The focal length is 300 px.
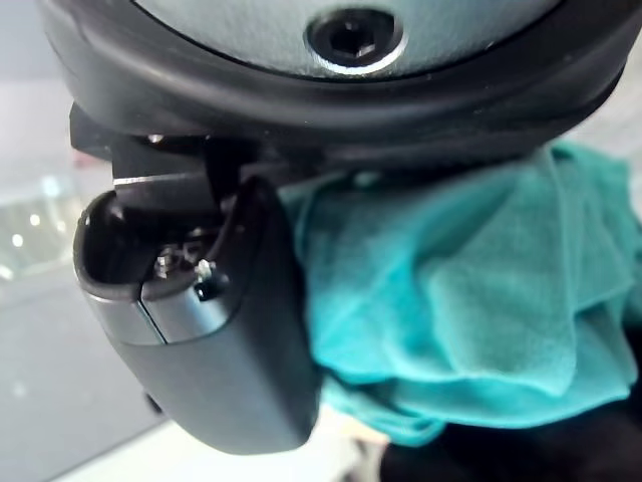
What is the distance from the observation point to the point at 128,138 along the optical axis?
0.198 ft

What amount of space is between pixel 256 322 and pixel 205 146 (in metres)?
0.037

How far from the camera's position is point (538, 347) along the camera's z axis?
0.070 meters

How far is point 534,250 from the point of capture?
0.225ft

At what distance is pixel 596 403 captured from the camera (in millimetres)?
81

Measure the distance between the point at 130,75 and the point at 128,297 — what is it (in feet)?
0.124

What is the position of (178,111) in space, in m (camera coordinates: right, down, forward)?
(-0.025, -0.023, 0.051)

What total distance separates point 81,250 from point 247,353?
0.131ft

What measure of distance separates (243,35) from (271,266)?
1.65 inches

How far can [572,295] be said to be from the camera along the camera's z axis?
0.071 m

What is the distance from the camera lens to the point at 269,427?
7.7 cm

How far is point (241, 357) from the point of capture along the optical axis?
2.49 inches

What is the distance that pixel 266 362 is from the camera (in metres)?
0.067

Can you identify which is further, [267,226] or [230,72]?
[267,226]

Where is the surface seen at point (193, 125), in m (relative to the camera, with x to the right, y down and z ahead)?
(-0.024, -0.021, 0.054)

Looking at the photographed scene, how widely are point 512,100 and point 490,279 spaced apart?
0.038 meters

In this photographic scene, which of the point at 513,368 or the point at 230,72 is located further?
the point at 513,368

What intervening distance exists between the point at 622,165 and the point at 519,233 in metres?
0.046

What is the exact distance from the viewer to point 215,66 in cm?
4.5

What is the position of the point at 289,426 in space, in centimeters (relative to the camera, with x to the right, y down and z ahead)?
(-1.0, 4.6, 7.8)
